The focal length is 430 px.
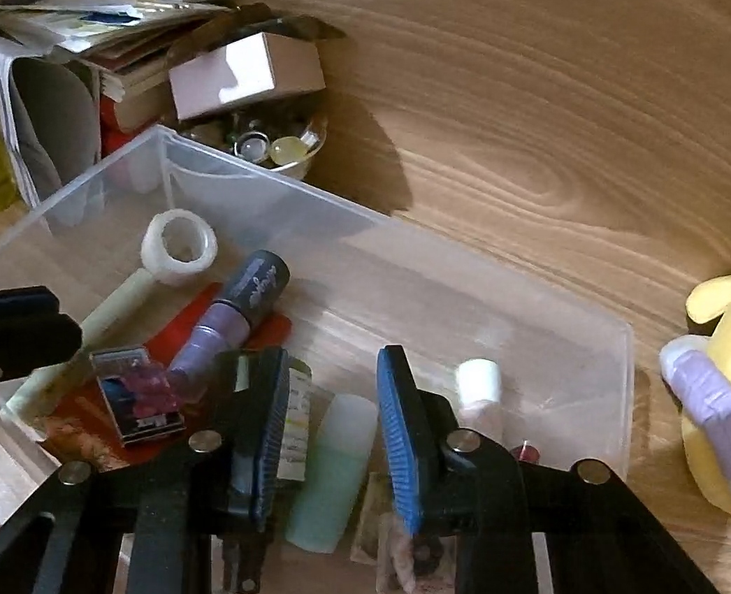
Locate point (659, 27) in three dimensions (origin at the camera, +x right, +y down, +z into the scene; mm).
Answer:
(164, -137, 158)

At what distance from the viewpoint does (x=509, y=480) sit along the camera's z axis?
0.07m

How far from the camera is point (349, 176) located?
0.31 metres

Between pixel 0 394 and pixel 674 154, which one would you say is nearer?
pixel 0 394

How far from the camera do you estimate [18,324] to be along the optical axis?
0.11 meters

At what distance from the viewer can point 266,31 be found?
0.654ft

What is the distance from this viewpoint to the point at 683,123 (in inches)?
7.34

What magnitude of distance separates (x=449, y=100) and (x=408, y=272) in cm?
12.4

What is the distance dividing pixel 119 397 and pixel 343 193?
0.735 ft

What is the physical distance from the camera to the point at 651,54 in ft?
0.56

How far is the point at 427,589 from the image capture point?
0.14 meters

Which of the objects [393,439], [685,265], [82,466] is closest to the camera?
[82,466]

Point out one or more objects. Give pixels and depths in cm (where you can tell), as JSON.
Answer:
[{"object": "white box", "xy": [245, 72], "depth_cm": 20.4}, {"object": "small white-capped bottle", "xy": [476, 384], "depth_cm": 20.3}, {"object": "clear plastic storage box", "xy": [580, 349]}, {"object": "pale green tube", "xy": [336, 472], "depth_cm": 16.5}, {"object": "grey cap", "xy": [257, 281], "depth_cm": 20.7}]

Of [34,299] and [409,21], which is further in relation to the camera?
[409,21]

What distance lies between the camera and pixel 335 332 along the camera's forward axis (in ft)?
0.76

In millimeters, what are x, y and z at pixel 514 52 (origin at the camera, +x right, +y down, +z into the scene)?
(88, -136, 207)

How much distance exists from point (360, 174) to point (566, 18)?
18.0 cm

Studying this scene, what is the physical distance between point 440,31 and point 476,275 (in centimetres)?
14.8
